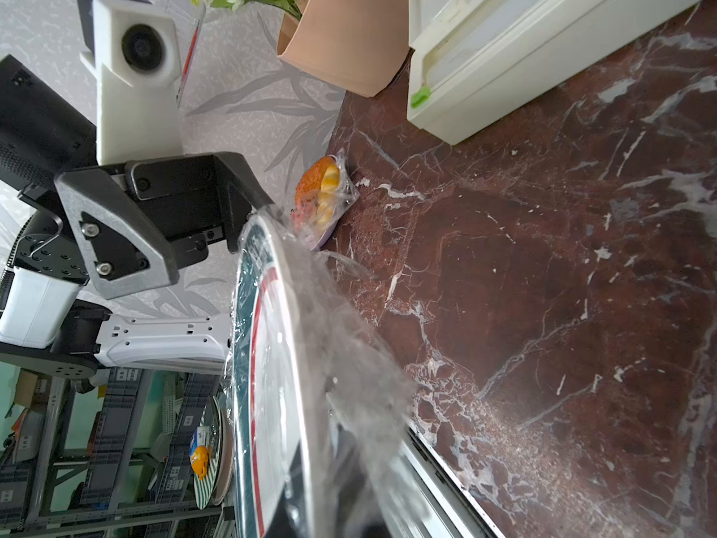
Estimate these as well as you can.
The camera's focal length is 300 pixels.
Seen from the camera, the point at (192, 234) lies at a depth of twenty centimetres.
Measured in 3D, the distance from the point at (339, 444) to the point at (28, 159) is twenty-six centimetres.
Comparing the point at (95, 431) and the point at (309, 68), the smaller distance from the camera belongs to the point at (309, 68).
